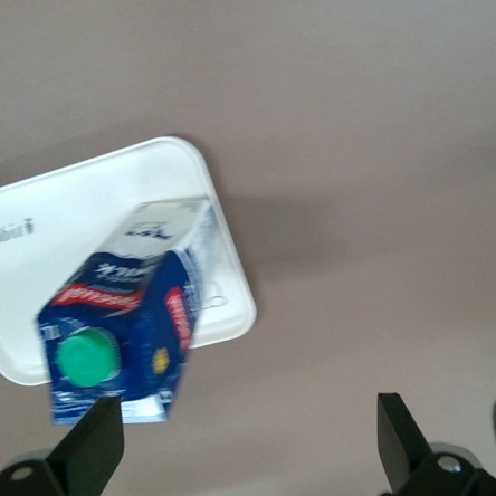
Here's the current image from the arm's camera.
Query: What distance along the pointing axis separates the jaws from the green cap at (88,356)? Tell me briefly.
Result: 0.074 meters in the pointing direction.
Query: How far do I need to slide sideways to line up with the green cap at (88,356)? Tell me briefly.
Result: I'd say 0.093 meters left.
